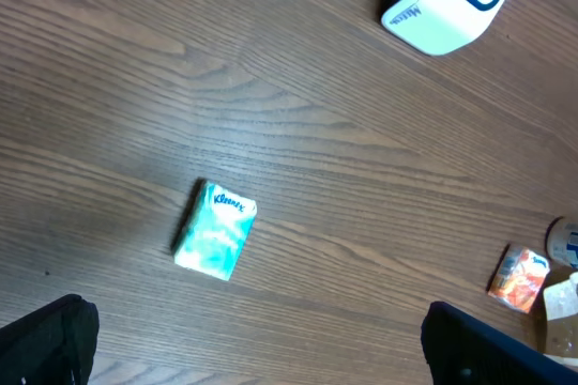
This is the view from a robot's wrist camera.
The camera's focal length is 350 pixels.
Operator: Which is nearer in depth, the small teal pack or the packet at <525, 265>?
Robot: The small teal pack.
Operator: open gripper how much for the small teal pack?
Robot: The small teal pack: about 5.3 cm.
Operator: Can you measure the packet at <525, 265> to the small teal pack at <217, 226>?
Robot: It's about 40.7 cm.
